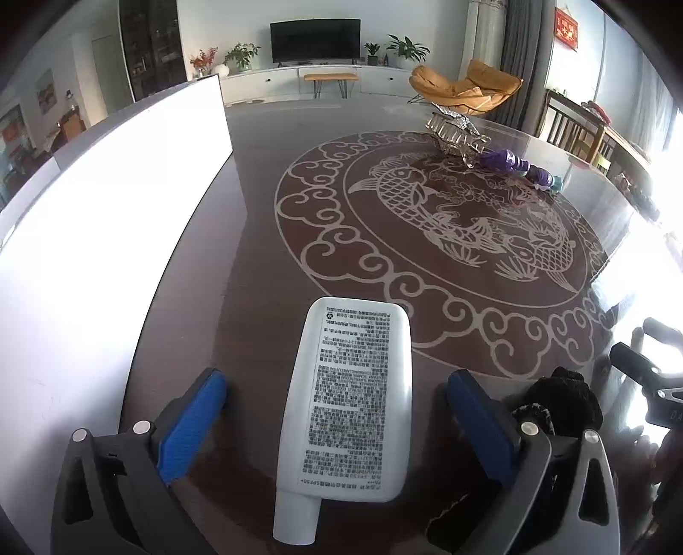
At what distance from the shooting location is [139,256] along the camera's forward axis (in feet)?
0.41

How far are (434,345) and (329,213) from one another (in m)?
0.12

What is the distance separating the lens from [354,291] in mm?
144

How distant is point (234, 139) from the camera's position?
0.937 feet

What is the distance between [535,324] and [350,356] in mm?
123

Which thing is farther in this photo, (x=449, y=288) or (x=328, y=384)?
(x=449, y=288)

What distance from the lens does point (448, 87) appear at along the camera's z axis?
143.9cm

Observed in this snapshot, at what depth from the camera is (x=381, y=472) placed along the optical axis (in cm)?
7.7

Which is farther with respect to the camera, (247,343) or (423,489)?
(247,343)

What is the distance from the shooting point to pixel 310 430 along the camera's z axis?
0.09 meters

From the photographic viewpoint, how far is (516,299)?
0.14 meters

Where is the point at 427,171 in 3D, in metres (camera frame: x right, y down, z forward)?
(0.091, -0.124, 0.228)

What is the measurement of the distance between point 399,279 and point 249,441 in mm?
117

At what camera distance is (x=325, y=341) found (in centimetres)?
10.7

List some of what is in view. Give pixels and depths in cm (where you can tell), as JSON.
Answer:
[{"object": "black cloth", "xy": [559, 401]}, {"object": "desk", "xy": [265, 238], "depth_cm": 16.9}]

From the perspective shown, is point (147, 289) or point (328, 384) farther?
point (147, 289)

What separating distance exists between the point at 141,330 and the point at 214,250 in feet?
0.24

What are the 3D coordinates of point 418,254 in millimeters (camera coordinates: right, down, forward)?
(53, -27, 161)
